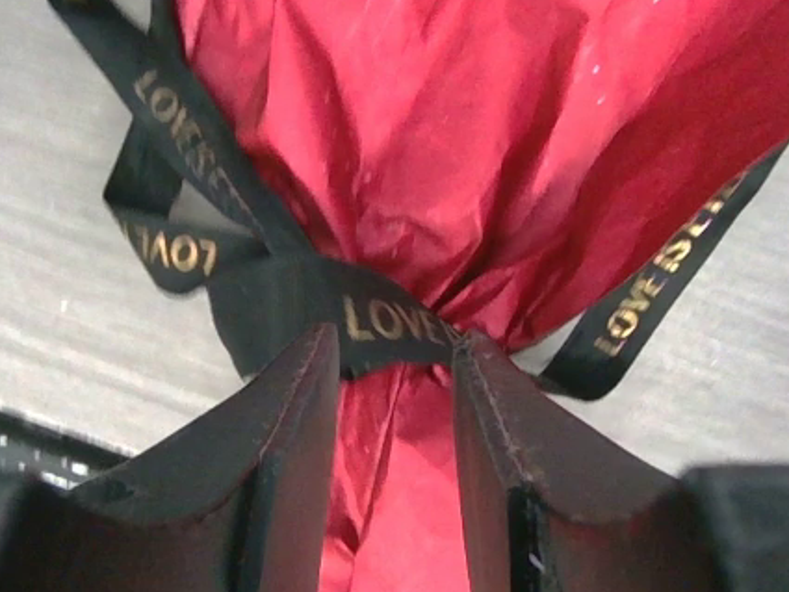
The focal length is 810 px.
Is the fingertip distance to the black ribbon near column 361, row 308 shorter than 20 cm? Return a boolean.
True
